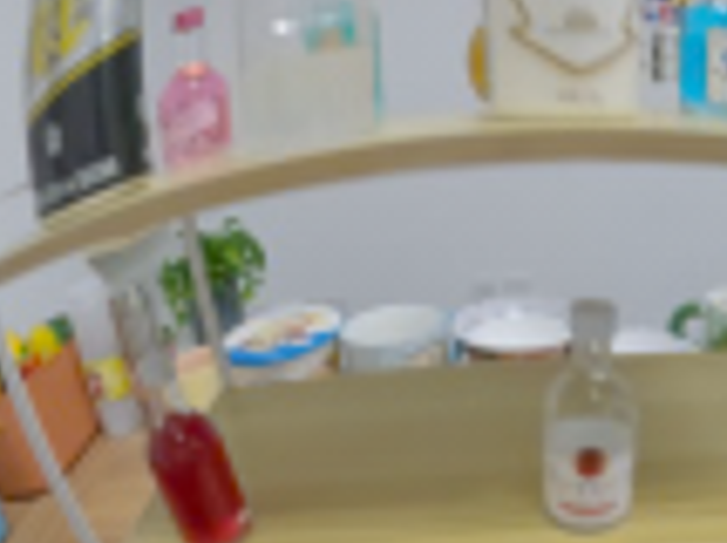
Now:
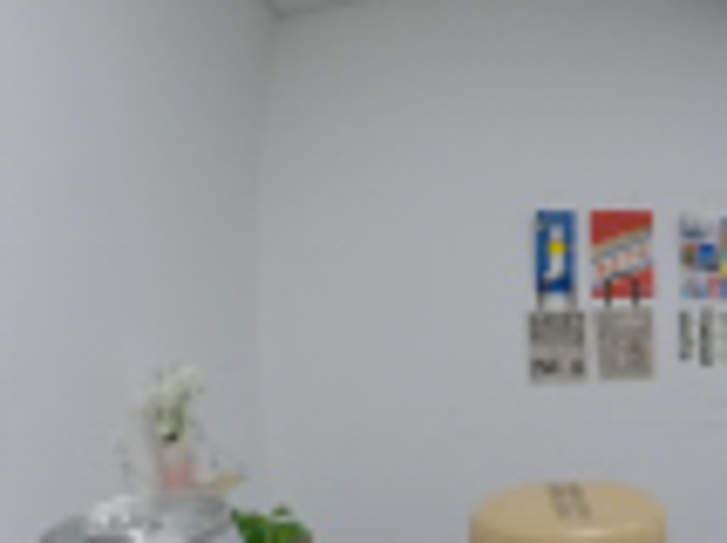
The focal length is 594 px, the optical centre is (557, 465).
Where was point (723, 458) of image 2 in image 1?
[676, 173]
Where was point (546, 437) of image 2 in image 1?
hidden
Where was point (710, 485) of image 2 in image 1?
[662, 199]
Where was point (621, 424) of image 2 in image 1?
hidden
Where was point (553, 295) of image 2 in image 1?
hidden
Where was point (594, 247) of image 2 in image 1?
out of view
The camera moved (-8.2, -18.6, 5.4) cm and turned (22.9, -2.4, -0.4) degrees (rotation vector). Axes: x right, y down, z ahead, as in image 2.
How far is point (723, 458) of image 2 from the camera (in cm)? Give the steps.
Same point in image 1: (676, 173)
Lens distortion: too large to triangulate
Estimated depth: about 201.6 cm
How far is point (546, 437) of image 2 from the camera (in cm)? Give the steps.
Same point in image 1: hidden, so can't triangulate
Estimated depth: about 196.3 cm
